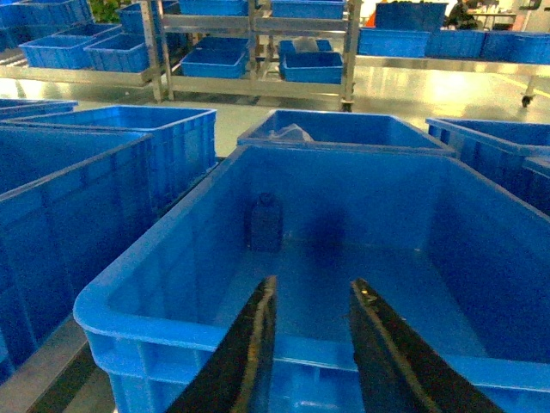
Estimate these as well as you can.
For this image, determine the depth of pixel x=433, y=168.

I'd say 51.1 centimetres.

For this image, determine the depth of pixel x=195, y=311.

I'd say 32.3 centimetres.

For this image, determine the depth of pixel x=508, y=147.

I'd say 54.8 centimetres.

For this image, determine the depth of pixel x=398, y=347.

I'd say 7.2 centimetres.

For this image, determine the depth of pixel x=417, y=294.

I'd say 45.4 centimetres.

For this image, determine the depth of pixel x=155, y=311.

I'd say 23.0 centimetres.

